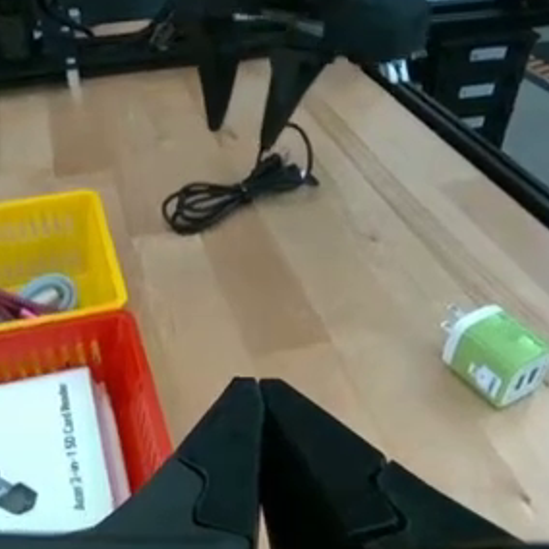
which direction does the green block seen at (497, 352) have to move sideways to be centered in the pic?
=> left
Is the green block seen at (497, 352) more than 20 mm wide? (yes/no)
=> yes
